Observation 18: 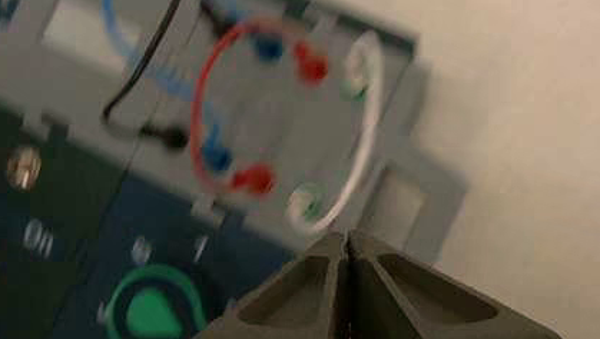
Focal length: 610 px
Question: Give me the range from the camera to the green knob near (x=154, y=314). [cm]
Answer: roughly 26.3 centimetres

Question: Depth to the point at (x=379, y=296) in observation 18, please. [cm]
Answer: roughly 10.6 centimetres

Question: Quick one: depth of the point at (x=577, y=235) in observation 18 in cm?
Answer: roughly 33.5 centimetres

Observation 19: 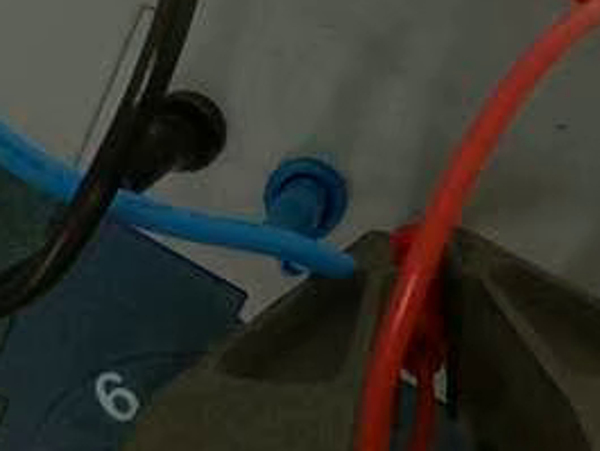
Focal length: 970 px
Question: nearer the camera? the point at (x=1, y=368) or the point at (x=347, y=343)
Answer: the point at (x=347, y=343)

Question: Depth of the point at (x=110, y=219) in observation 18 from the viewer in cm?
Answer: roughly 29.3 centimetres

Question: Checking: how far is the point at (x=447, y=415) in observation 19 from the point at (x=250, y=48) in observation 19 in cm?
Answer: roughly 7.0 centimetres

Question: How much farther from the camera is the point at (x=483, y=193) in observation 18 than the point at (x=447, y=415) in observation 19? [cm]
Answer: 17.8 centimetres

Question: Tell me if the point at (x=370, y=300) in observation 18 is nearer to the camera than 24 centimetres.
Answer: yes

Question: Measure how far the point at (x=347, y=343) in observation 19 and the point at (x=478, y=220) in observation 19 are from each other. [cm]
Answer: roughly 6.4 centimetres

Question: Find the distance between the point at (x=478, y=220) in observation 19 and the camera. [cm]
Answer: roughly 15.8 centimetres

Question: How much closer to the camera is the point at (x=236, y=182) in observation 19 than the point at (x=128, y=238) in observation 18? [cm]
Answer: 12.4 centimetres

